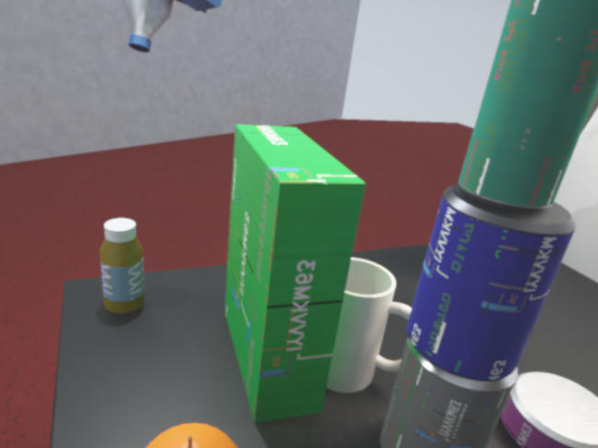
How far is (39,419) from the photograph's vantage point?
3.635ft

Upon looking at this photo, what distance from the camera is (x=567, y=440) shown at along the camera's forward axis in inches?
13.56

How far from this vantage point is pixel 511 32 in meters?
0.23

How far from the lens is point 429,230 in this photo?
2563 mm

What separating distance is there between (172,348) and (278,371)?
139mm

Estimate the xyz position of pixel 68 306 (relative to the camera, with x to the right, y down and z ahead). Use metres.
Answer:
(-0.249, 0.089, 0.469)

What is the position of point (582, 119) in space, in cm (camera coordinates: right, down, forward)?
(14.5, -5.3, 23.0)

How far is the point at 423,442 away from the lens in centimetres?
30.7

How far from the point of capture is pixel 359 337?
38.0 centimetres

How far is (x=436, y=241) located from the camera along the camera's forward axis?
0.896 ft

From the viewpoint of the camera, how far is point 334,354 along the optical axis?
15.38 inches

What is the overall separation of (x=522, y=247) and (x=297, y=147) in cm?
18.6

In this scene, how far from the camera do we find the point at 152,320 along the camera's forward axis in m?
0.47

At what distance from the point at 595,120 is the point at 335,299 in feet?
1.87

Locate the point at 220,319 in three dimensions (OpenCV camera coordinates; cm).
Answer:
(-8.7, 10.5, 48.1)
